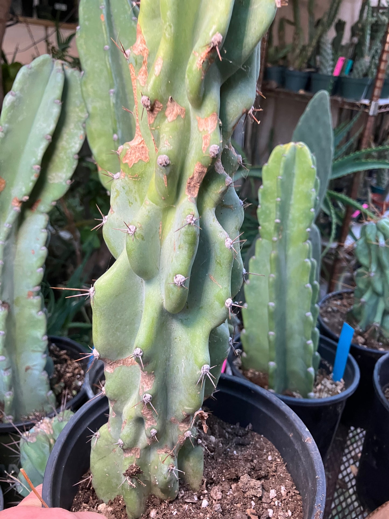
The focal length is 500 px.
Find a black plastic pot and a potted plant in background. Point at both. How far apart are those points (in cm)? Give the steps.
Black plastic pot: pixel (322, 407), depth ≈ 57.7 cm
Potted plant in background: pixel (290, 301), depth ≈ 62.6 cm
Difference across the image ≈ 12.1 cm
Depth difference = 62.6 - 57.7 = 4.9 cm
Distance = sqrt(difference across the image^2 + depth difference^2) = sqrt(12.1^2 + 4.9^2) = 13.1 cm
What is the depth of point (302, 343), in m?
0.620
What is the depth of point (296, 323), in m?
0.623
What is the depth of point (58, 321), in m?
0.744
